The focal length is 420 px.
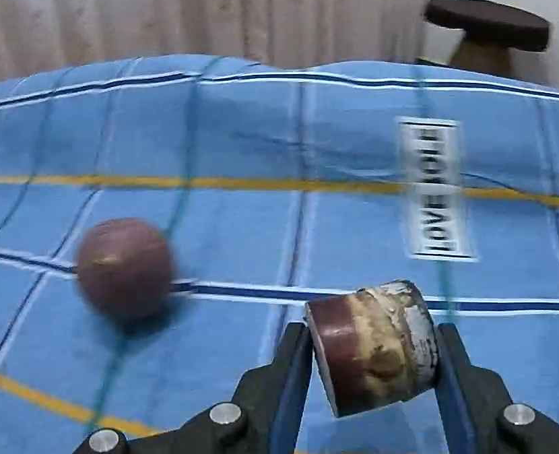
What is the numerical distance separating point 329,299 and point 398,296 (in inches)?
0.73

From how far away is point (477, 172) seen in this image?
22.5 centimetres

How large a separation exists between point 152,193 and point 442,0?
1.966 meters

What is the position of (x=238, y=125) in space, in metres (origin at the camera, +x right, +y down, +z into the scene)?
(-0.028, -0.065, 0.263)

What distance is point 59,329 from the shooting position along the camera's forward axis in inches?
7.66

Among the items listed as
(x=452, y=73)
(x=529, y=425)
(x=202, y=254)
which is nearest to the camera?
(x=529, y=425)

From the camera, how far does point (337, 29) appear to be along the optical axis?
1730 millimetres

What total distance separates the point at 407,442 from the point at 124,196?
22.7 centimetres

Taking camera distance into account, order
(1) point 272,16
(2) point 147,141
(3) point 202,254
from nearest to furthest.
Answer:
(3) point 202,254, (2) point 147,141, (1) point 272,16

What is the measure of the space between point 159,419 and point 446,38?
2.404m

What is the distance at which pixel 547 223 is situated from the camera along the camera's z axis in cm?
21.0

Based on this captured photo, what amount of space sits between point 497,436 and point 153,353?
0.508 feet

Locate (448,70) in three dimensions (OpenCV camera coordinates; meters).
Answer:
(0.113, -0.110, 0.255)

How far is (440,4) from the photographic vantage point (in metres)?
1.594

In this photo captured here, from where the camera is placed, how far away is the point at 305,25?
1531 mm

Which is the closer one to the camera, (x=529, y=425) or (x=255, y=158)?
(x=529, y=425)

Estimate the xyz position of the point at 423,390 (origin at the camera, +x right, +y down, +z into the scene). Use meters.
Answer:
(0.037, 0.044, 0.099)

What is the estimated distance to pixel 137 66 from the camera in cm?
30.7

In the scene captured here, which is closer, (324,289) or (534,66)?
(324,289)

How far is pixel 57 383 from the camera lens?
17.0 cm

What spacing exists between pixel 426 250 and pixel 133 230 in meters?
0.150

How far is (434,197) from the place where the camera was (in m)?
0.229
